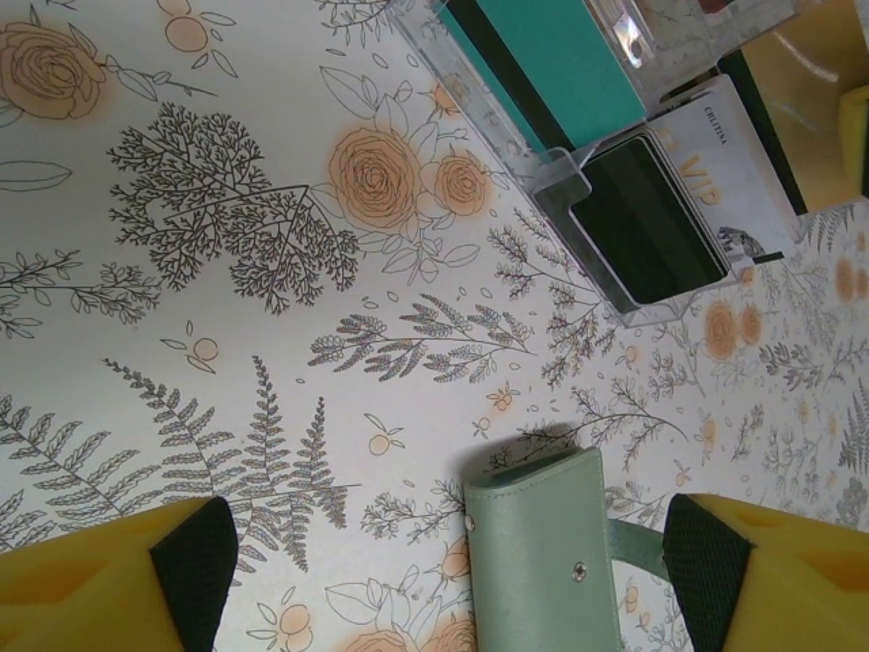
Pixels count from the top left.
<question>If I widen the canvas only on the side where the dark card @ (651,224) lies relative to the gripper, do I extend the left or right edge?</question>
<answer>right</answer>
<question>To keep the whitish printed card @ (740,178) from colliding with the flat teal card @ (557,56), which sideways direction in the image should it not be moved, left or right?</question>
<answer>left</answer>
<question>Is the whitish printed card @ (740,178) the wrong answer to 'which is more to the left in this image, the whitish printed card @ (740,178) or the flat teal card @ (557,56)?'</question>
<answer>yes</answer>
